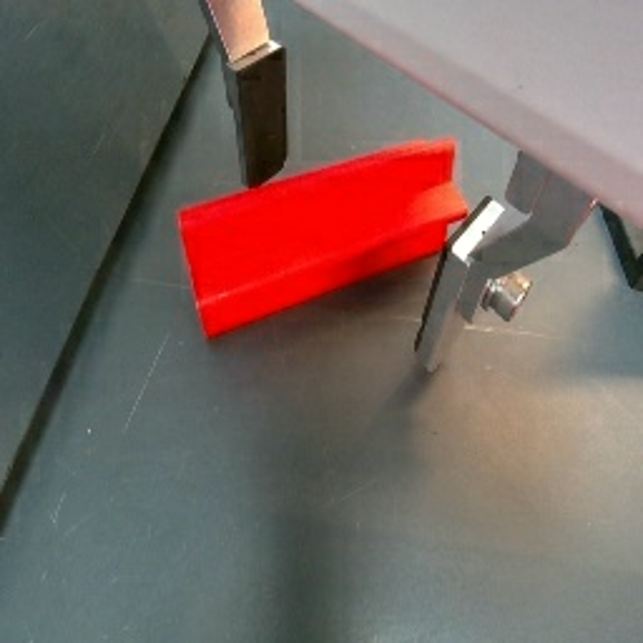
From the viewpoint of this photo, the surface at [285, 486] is 12.0 cm away.
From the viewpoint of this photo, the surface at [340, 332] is 14.5 cm away.
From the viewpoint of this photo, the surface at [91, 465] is 12.0 cm away.
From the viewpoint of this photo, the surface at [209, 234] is 12.4 cm away.
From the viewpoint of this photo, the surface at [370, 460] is 12.4 cm away.
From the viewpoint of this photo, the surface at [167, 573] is 10.7 cm away.
